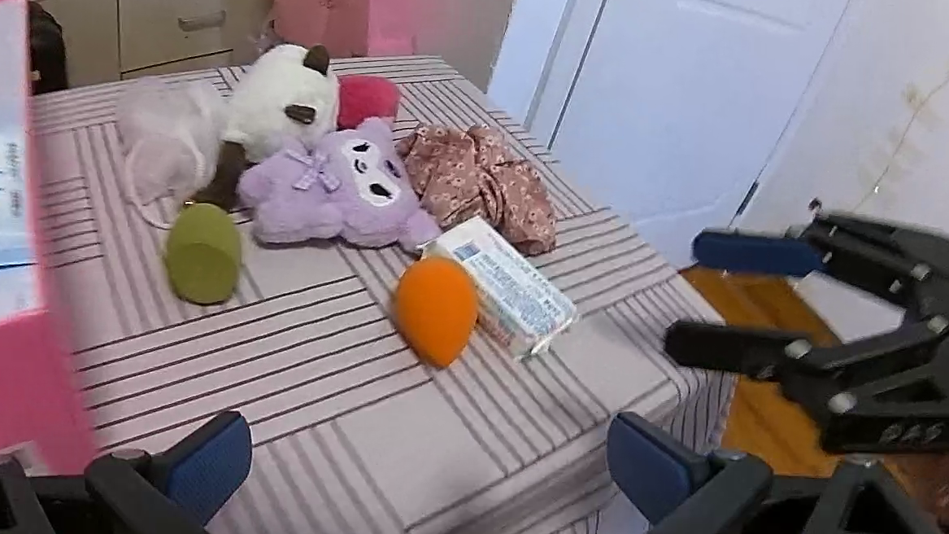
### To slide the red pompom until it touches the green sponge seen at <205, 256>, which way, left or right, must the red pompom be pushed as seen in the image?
left

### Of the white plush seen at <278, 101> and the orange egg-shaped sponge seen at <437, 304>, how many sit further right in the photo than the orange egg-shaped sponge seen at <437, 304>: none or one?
none

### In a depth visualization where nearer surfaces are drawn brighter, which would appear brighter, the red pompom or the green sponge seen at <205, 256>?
the green sponge

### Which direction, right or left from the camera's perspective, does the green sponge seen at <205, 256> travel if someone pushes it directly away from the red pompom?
left

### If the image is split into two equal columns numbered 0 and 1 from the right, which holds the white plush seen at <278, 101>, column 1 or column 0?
column 1

